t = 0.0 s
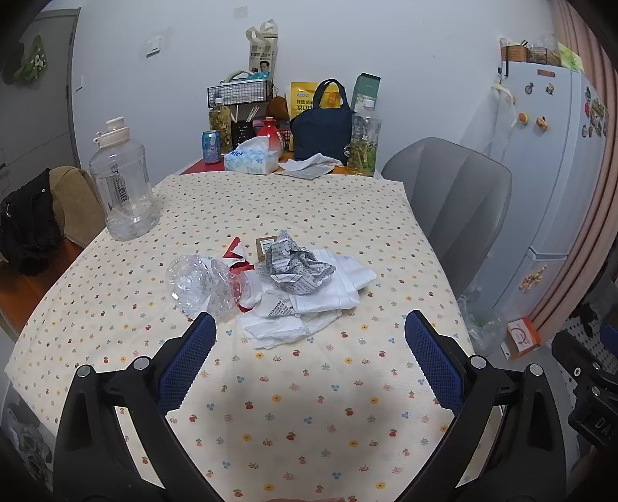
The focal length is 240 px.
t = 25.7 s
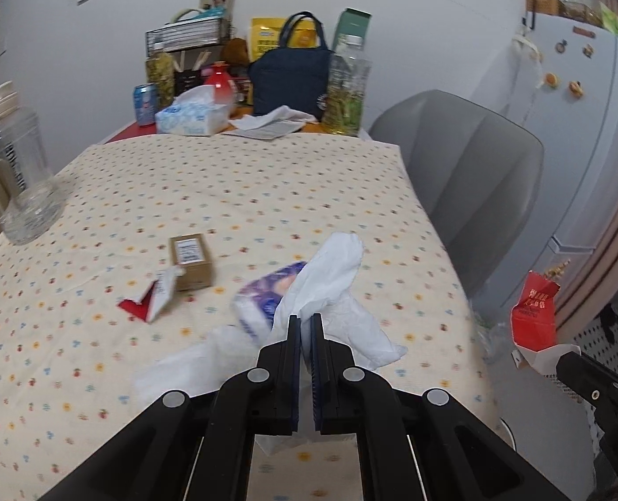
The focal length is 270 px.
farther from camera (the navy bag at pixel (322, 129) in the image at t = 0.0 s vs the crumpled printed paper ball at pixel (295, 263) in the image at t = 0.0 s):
The navy bag.
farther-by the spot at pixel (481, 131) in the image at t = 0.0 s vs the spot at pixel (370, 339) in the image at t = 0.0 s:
0.63 meters.
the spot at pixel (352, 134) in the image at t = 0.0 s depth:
0.63 meters.
